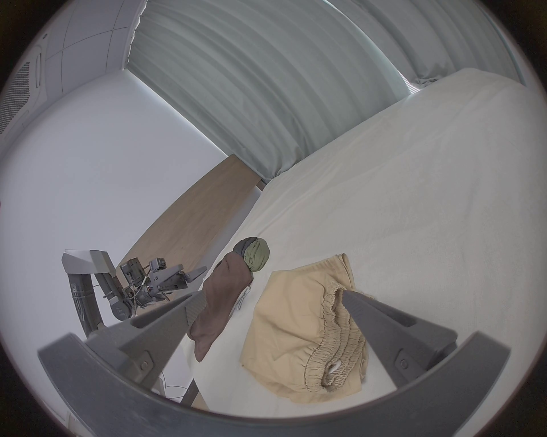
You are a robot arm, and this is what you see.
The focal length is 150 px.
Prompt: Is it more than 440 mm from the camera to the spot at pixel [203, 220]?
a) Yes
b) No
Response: a

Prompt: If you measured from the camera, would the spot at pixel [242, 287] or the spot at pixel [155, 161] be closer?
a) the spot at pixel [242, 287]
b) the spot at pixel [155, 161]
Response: a

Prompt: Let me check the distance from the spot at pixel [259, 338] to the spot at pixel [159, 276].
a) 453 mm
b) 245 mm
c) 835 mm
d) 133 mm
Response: b

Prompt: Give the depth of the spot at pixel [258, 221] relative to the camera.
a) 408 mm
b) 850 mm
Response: b

